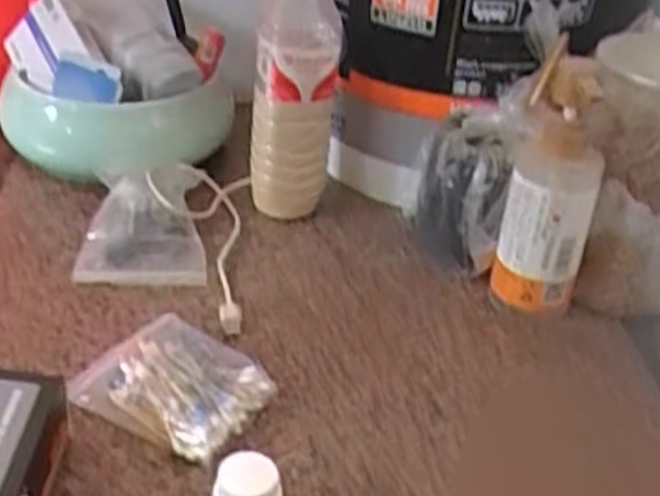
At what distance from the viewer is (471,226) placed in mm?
691

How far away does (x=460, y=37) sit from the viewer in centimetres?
71.1

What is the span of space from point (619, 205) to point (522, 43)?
0.482 ft

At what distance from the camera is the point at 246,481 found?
1.568ft

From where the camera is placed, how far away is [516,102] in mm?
711

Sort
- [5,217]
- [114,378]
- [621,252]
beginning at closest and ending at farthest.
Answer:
[114,378] → [621,252] → [5,217]

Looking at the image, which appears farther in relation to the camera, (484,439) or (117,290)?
(117,290)

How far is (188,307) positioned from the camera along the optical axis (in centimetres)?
66.4

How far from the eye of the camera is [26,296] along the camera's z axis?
2.163 ft

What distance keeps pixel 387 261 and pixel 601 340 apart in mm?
173

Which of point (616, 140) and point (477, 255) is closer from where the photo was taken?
point (616, 140)

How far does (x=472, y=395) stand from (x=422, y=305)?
0.102 meters

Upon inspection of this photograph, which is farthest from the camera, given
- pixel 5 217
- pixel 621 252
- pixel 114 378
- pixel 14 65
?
pixel 14 65

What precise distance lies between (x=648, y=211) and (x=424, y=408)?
0.209 m

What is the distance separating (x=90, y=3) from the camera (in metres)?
0.779

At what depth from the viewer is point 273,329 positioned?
65.8cm

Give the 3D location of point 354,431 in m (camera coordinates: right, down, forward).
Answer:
(0.015, 0.113, 0.577)

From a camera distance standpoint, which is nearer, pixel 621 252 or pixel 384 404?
pixel 384 404

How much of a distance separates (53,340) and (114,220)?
13.0 cm

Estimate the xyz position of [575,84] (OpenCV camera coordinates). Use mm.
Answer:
(156, -104, 596)

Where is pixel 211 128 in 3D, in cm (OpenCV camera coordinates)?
(-10.7, -10.9, 83.6)

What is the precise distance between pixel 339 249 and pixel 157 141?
0.192 meters

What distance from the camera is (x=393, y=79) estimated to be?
0.741m
